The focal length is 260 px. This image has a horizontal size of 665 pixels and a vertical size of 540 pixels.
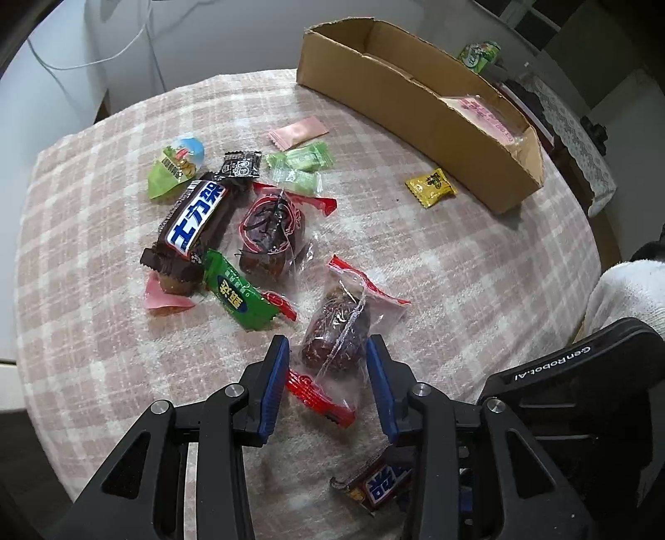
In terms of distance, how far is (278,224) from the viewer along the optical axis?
122 millimetres

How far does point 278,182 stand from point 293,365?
115 millimetres

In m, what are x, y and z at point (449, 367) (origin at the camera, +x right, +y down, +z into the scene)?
(0.084, 0.062, 0.152)

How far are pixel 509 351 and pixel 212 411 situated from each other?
0.710 ft

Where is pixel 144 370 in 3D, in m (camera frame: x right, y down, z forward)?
(-0.105, 0.054, 0.111)

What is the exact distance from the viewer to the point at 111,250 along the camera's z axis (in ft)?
0.409

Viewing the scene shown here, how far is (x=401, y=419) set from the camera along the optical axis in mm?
69

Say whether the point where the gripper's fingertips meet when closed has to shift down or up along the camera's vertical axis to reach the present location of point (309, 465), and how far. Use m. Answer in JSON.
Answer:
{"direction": "down", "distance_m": 0.074}

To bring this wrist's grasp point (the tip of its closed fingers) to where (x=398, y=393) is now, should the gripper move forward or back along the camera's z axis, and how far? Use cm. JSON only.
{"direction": "back", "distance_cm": 5.3}

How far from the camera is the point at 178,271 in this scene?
117 mm

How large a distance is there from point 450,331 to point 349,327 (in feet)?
0.276

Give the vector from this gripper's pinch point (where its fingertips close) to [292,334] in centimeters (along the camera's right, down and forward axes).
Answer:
(-1.9, -0.2, 0.8)

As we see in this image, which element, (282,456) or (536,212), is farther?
(536,212)

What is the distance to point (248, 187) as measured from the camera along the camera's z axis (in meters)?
0.149

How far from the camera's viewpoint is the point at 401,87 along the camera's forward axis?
0.512 feet

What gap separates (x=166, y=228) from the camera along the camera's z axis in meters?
0.115

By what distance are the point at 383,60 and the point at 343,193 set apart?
0.861ft

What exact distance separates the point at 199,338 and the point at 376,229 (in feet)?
0.436

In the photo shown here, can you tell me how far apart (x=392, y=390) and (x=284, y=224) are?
0.090m

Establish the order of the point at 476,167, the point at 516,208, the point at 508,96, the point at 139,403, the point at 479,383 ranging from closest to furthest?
1. the point at 139,403
2. the point at 479,383
3. the point at 476,167
4. the point at 516,208
5. the point at 508,96

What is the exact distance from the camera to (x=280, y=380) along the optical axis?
9.7cm

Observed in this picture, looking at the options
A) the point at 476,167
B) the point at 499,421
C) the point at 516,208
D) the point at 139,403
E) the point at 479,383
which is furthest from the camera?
the point at 516,208

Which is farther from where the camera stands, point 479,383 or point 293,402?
point 479,383

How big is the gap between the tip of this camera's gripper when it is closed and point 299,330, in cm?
1.9

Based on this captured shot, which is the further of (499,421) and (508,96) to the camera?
(508,96)

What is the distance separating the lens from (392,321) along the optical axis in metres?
0.146

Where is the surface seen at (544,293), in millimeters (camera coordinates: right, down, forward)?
(232, 19, 200)
